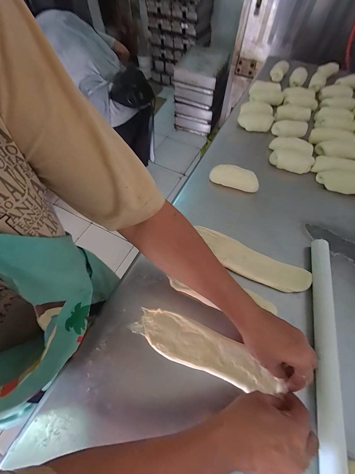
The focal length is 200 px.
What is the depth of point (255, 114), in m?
0.66
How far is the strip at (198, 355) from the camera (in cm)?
34.4
